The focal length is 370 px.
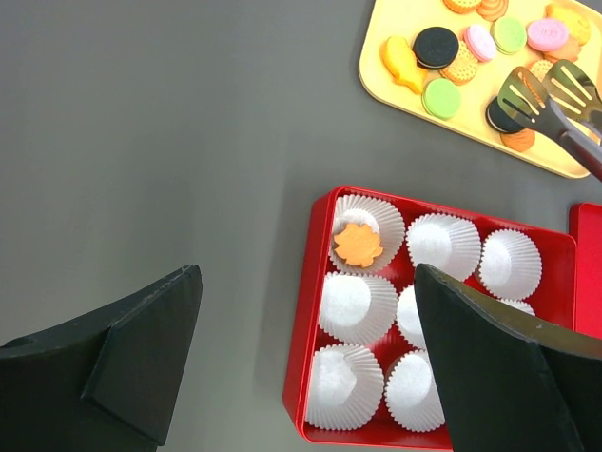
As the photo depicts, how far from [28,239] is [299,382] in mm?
243

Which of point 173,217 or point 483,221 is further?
point 483,221

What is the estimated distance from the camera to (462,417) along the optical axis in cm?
10.1

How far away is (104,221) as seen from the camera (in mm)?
309

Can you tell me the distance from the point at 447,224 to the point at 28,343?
345 mm

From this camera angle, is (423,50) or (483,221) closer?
(483,221)

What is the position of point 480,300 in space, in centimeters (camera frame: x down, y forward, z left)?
(2.0, 10.0, -4.9)

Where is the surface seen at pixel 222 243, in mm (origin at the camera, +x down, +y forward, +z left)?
(15, 329, 70)

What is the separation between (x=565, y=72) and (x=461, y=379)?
30.0 centimetres

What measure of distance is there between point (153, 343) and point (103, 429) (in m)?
0.027

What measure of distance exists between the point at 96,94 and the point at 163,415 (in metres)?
0.297

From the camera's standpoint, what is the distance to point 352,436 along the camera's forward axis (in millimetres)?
298

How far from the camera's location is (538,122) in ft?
0.955

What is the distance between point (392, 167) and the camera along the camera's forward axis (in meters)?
0.374

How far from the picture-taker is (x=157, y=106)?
0.327 meters

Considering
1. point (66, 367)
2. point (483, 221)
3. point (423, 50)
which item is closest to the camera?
point (66, 367)

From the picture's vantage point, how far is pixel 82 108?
12.33 inches

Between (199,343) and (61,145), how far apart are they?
0.201 metres

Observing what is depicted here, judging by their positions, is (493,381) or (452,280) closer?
(493,381)

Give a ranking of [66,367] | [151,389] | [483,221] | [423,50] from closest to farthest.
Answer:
[66,367] < [151,389] < [483,221] < [423,50]

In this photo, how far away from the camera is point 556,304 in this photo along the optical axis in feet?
1.154

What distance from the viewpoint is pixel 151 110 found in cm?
32.6

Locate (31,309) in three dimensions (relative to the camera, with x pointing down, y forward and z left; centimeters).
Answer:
(6.6, 29.1, 21.2)
